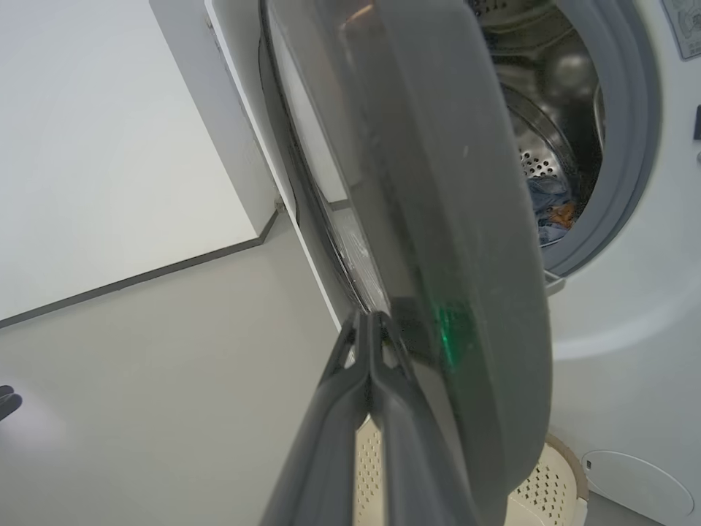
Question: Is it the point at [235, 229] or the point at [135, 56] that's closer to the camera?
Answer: the point at [135, 56]

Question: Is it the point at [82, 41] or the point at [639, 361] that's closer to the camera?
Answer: the point at [639, 361]

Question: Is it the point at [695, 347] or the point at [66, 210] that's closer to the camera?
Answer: the point at [695, 347]

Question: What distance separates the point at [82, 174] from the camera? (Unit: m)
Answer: about 1.39 meters

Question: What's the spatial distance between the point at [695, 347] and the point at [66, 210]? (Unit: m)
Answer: about 1.88 meters

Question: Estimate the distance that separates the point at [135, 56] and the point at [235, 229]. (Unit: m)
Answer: about 0.69 meters

